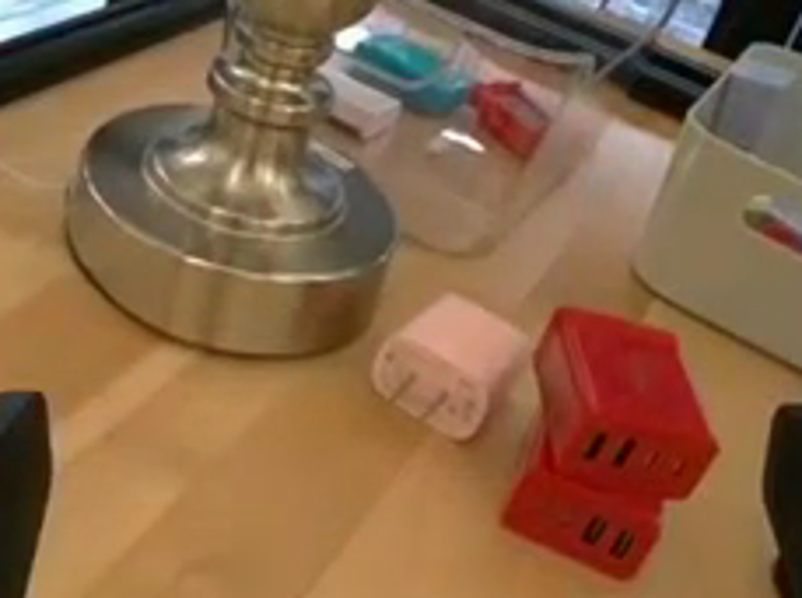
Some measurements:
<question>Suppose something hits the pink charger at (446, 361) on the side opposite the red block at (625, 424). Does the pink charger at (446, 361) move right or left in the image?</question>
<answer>right</answer>
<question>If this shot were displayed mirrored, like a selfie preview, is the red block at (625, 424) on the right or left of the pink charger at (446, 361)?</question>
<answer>left</answer>
